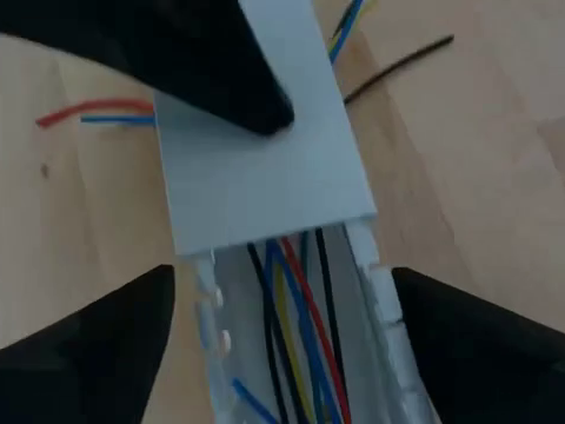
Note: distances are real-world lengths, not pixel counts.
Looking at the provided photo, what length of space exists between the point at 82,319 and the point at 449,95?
15.1 cm

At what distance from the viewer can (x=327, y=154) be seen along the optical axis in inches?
3.73

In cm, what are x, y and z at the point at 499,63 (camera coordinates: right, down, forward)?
(8.6, -5.9, 15.9)

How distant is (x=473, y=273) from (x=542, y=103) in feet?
0.239

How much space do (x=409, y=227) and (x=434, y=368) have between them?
6.6 centimetres

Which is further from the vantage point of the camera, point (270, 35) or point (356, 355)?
point (356, 355)

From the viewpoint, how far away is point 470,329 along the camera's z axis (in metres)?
0.075

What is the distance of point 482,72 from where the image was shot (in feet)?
0.519

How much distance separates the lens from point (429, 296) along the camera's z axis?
0.291ft

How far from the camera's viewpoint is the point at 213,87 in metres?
0.083

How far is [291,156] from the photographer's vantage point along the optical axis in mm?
95

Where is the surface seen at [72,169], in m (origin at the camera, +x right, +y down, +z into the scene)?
(-0.091, -0.019, 0.158)

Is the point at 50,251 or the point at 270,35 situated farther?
the point at 50,251

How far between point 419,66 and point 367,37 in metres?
0.025

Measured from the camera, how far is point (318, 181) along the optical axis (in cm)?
9.4

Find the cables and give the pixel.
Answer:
(294,295)

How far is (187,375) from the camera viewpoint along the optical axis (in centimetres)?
13.9

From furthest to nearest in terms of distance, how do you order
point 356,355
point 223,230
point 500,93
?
1. point 500,93
2. point 356,355
3. point 223,230
